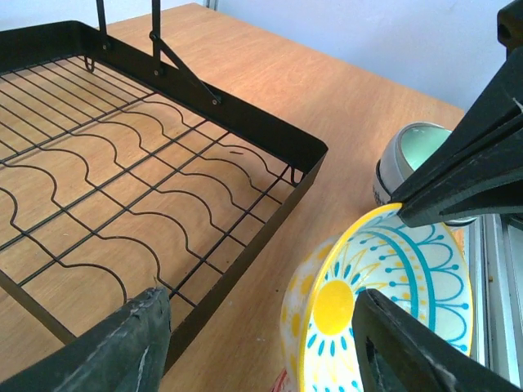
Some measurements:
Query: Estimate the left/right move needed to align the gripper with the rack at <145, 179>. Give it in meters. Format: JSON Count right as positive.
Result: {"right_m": -0.126}
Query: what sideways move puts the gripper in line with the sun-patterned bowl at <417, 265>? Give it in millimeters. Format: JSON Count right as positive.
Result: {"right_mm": 89}
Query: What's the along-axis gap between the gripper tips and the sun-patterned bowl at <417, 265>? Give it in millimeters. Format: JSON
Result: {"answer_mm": 76}
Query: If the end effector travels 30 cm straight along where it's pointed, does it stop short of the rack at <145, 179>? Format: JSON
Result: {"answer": false}
